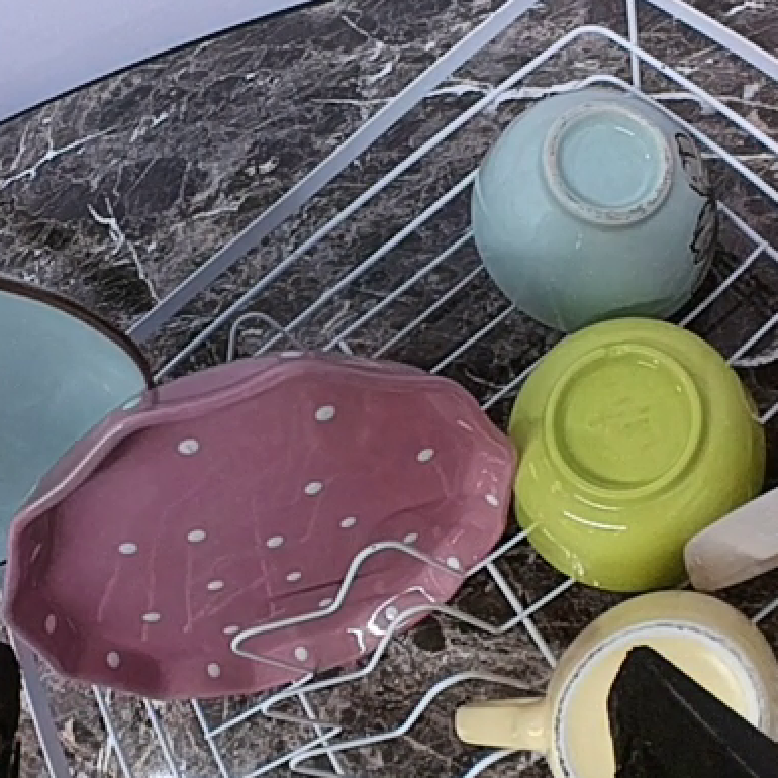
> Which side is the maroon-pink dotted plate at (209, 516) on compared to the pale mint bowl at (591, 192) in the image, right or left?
left
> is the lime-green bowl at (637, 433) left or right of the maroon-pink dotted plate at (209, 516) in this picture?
right
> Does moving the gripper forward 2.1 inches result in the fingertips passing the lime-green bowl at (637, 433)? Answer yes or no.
No
